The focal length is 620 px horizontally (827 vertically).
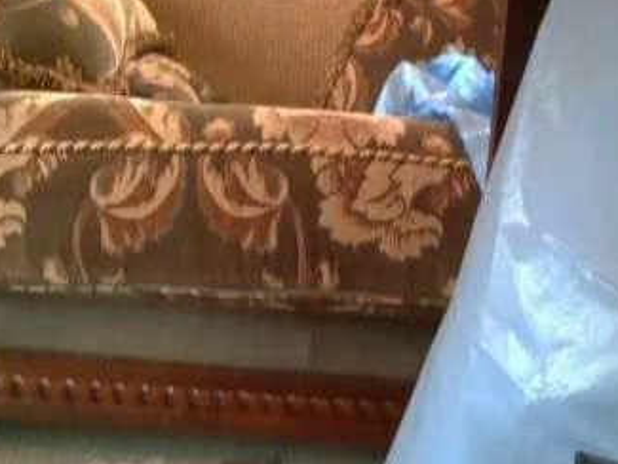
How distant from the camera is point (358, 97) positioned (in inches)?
58.05

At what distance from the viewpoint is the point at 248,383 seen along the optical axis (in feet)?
3.340

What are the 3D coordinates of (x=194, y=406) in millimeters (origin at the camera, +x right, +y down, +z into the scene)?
(-180, 211, 1023)

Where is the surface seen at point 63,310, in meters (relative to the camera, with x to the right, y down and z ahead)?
(-0.375, 0.093, 1.016)

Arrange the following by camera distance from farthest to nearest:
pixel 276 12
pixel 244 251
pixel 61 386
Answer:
pixel 276 12
pixel 61 386
pixel 244 251

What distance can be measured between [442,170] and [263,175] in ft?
0.862

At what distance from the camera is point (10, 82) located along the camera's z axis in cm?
105.9

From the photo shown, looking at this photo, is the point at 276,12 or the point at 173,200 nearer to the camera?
the point at 173,200

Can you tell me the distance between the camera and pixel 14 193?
0.939 m

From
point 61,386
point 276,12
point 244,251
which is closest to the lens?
point 244,251

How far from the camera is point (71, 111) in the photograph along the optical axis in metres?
0.968

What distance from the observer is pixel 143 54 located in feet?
5.381

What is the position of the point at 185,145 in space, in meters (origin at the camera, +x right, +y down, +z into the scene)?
(-0.174, -0.093, 0.932)

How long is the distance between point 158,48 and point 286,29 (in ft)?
1.133

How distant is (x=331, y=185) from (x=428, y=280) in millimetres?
177

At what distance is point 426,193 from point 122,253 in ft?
1.457

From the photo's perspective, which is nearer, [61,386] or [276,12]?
[61,386]

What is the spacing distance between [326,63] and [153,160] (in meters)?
0.902

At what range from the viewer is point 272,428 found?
1.020 meters

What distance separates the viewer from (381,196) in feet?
2.977

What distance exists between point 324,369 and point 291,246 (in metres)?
0.194

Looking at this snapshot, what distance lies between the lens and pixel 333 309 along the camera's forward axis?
3.034ft

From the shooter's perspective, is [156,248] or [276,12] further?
[276,12]
